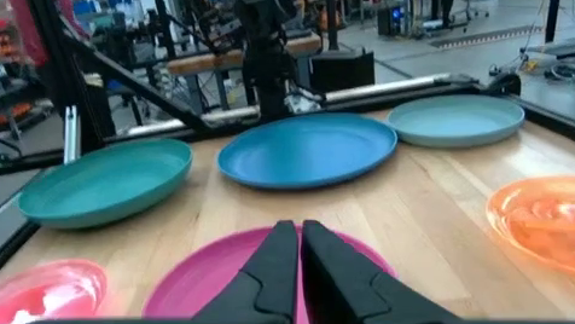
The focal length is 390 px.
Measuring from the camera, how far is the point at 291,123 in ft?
2.265

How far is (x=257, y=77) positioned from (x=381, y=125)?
9.55 inches

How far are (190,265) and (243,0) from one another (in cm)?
36.2

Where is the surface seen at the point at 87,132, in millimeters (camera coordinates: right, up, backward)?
(-376, 56, -714)

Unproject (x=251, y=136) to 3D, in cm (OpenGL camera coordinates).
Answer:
(-6.1, 4.3, -65.9)

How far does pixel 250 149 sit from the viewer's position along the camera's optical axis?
633 millimetres

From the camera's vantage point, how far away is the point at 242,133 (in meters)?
0.667

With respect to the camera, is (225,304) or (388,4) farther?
(388,4)

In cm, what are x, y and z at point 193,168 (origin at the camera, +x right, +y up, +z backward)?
(-14.8, -1.1, -61.0)

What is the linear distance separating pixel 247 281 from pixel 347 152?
501 mm

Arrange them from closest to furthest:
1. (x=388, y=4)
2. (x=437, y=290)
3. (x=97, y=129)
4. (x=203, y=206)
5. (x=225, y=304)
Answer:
(x=225, y=304)
(x=437, y=290)
(x=203, y=206)
(x=97, y=129)
(x=388, y=4)

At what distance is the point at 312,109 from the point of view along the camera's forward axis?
74.6cm

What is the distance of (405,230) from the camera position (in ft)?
1.262

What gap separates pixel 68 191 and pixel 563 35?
16.918 feet

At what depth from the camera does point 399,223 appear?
39.7 centimetres

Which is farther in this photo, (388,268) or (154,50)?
(154,50)

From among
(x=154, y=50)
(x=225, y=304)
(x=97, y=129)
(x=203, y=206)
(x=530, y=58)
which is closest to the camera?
(x=225, y=304)

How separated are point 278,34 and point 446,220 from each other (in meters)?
0.431

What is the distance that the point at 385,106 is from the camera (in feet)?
2.451

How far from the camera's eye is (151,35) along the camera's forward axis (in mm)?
2691

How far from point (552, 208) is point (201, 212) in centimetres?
36.6

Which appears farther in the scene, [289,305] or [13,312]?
[13,312]

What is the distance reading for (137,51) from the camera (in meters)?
2.681
